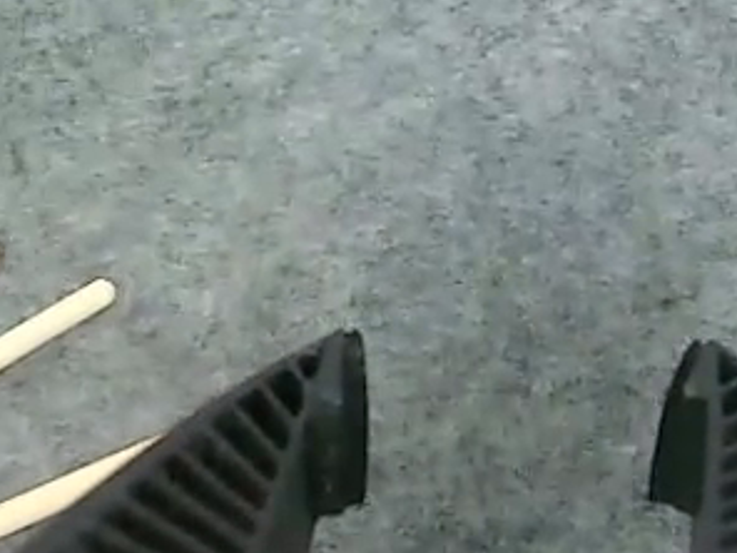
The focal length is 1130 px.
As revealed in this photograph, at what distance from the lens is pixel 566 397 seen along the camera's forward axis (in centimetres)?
19.6

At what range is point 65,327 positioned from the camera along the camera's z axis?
21.0 cm

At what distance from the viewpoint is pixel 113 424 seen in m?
0.201

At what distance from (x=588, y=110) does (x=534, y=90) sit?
0.040 feet

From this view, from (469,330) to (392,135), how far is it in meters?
0.046

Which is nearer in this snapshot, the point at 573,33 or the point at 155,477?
the point at 155,477

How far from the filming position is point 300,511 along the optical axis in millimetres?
117

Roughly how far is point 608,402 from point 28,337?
0.104 m

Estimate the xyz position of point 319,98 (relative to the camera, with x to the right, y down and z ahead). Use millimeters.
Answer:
(-10, -37, 231)

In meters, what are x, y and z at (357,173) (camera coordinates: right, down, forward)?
(-0.002, -0.020, 0.222)

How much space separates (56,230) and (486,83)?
9.0cm

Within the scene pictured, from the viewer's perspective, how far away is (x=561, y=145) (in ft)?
0.724

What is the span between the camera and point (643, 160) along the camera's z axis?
217mm

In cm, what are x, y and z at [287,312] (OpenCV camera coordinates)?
(-1.5, 0.6, 20.8)

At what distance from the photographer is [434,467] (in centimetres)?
19.2

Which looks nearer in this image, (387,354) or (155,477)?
(155,477)

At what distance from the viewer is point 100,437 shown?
0.200 metres

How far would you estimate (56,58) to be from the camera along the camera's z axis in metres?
0.242

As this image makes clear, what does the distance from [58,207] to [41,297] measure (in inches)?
0.77

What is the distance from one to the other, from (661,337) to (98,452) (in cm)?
9.9
